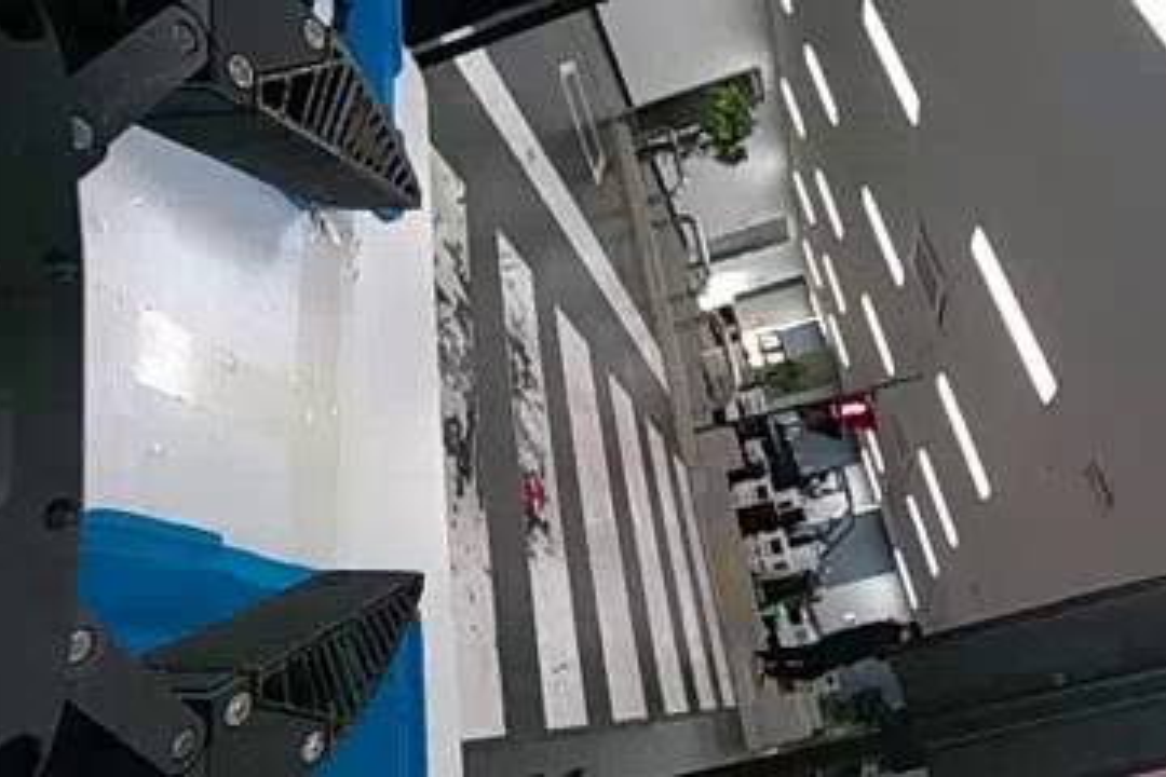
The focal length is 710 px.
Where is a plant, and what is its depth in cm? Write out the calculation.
Pixel: (730, 118)
Opposite edges: (727, 85), (727, 163)
Size in pixels = 163 - 85 = 78 px
Real size ≈ 96.8 cm
Depth = focal length · real size / size in pixels = 710 · 96.8 / 78 = 881.1 cm
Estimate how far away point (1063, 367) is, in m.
4.051
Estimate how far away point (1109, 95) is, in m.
2.896
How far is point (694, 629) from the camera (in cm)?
532.6
